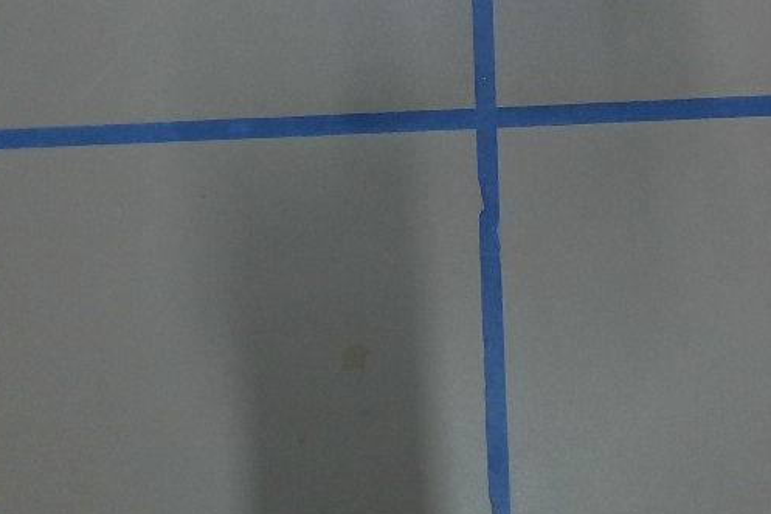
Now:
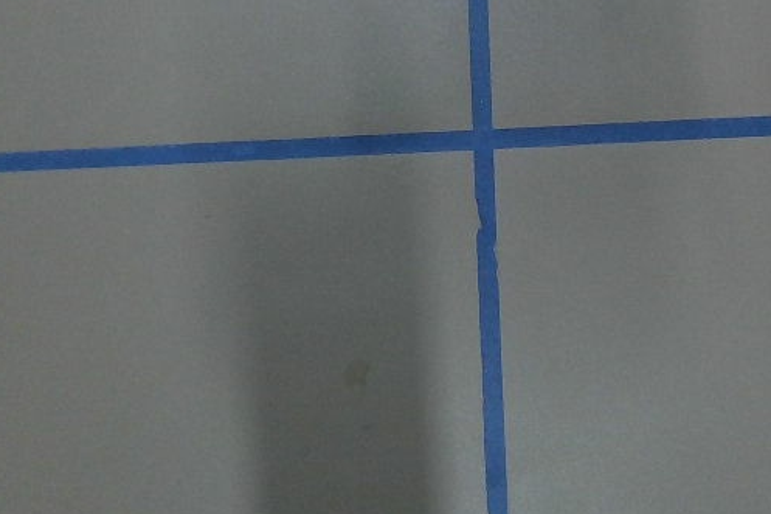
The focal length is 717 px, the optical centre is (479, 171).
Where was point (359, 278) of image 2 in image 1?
[357, 260]
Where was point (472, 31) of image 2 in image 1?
[475, 6]
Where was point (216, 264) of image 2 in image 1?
[210, 245]
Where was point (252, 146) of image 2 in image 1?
[247, 124]
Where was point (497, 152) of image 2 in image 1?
[500, 131]
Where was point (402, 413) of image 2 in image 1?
[402, 398]
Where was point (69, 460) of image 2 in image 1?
[59, 445]
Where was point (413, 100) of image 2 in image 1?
[414, 77]
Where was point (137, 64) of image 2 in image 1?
[128, 38]
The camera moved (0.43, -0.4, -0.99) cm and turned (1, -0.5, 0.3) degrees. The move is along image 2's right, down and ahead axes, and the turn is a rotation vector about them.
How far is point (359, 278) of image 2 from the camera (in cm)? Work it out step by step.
Same point in image 1: (357, 260)
Lens distortion: small
Corrected for the turn = (357, 260) rotated by (-1, 0.5, -0.3) degrees = (364, 273)
Parallax in x = 364 - 359 = 5 px, too small to triangulate
Depth by eye: about 35.5 cm
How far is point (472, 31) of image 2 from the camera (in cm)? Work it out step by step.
Same point in image 1: (475, 6)
Lens distortion: small
Corrected for the turn = (475, 6) rotated by (-1, 0.5, -0.3) degrees = (480, 19)
Parallax in y = 19 - 31 = -12 px
Pixels from centre = 19 - 171 = -152 px
Depth = (focal length * move down - pixels from centre * move ahead) / parallax = (717 * (-0.4) - (-152) * (-0.99)) / (-12) = (-286.8 - 150.48) / (-12) = -437.28 / (-12) = 36.4 cm
